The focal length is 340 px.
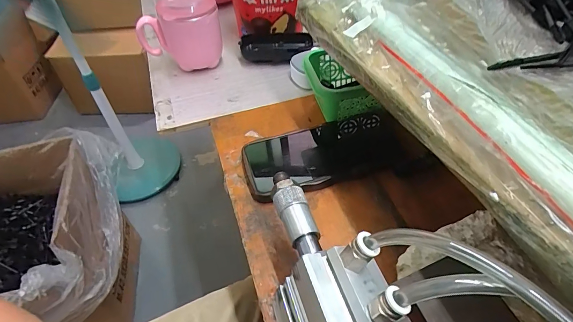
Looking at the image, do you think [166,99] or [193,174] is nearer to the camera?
[166,99]

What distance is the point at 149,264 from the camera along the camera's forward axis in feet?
3.559

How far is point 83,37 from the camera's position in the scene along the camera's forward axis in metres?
1.484

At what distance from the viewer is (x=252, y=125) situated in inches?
16.33

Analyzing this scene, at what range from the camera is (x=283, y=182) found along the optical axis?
0.843 feet

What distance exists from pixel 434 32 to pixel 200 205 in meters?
1.087

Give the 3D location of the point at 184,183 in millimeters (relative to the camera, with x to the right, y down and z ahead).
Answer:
(-387, 84, 1291)

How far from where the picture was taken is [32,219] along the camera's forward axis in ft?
2.818

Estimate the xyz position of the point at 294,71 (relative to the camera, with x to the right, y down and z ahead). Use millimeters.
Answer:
(12, -124, 473)

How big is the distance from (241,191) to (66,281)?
1.607 ft

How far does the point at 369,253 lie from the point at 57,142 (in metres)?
0.881

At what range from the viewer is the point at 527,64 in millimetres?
224

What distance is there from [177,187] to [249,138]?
96.9 centimetres

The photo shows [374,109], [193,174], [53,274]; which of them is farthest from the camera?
[193,174]

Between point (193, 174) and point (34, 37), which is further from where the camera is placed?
point (34, 37)

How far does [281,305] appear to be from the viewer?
0.207 metres

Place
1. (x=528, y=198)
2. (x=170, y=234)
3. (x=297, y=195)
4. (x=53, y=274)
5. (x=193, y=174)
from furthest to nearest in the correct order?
1. (x=193, y=174)
2. (x=170, y=234)
3. (x=53, y=274)
4. (x=297, y=195)
5. (x=528, y=198)

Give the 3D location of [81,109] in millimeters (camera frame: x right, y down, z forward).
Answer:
(-971, -245, 1613)

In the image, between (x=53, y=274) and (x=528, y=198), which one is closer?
(x=528, y=198)

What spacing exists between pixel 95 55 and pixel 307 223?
156.8cm

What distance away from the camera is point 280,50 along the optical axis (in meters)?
0.526

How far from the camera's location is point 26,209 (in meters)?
0.888

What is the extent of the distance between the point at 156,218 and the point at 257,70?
2.939 ft
